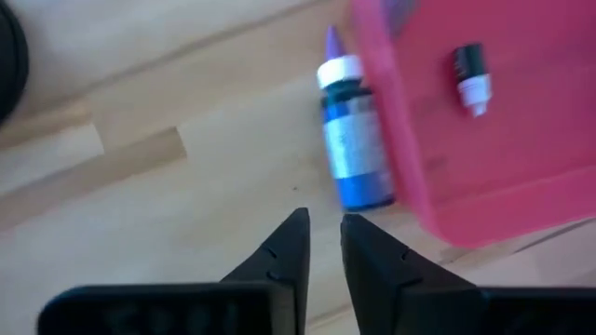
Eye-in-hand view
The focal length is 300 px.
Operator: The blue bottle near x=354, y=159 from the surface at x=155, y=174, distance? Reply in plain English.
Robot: The real-world distance between the blue bottle near x=354, y=159 and the surface at x=155, y=174 is approximately 13.9 centimeters.
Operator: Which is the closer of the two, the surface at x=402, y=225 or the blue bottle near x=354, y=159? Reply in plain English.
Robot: Checking the surface at x=402, y=225 against the blue bottle near x=354, y=159, the one with less depth is the blue bottle near x=354, y=159.
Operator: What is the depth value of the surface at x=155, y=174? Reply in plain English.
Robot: The range from the camera to the surface at x=155, y=174 is 21.4 centimeters.
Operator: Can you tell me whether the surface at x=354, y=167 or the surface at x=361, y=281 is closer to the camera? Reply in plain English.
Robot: Of the surface at x=354, y=167 and the surface at x=361, y=281, the camera is closer to the surface at x=361, y=281.
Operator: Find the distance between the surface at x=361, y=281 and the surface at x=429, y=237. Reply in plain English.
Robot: The distance separating the surface at x=361, y=281 and the surface at x=429, y=237 is roughly 16.5 centimeters.
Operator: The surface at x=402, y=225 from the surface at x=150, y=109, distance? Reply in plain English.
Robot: The estimated distance from the surface at x=150, y=109 to the surface at x=402, y=225 is 20.2 centimeters.
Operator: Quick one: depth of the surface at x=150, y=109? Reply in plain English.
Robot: The surface at x=150, y=109 has a depth from the camera of 21.4 centimeters.
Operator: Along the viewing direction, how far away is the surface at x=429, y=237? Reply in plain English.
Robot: The camera sees the surface at x=429, y=237 at a depth of 22.5 centimeters.
